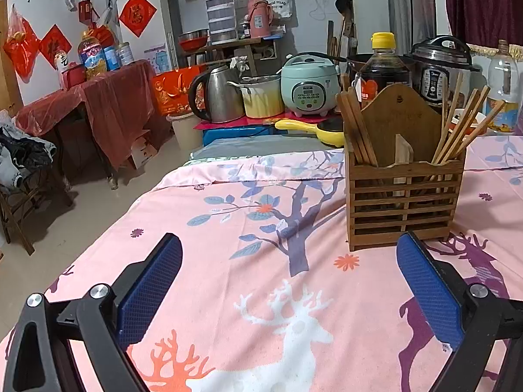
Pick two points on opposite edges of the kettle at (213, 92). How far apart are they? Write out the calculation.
Actual size ≈ 21.0 cm
Opposite edges: (210, 70), (219, 123)
Size in the image = √((219 − 210)² + (123 − 70)²) = 54 px
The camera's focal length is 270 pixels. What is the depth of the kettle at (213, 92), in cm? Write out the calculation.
Distance from the camera = focal length × actual size ÷ size in the image = 270 × 21.0 ÷ 54 = 105.0 cm
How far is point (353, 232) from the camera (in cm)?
31.5
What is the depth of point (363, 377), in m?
0.16
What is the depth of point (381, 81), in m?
0.33
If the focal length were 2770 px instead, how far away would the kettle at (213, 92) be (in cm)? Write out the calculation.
Distance from the camera = focal length × actual size ÷ size in the image = 2770 × 21.0 ÷ 54 = 1077.2 cm
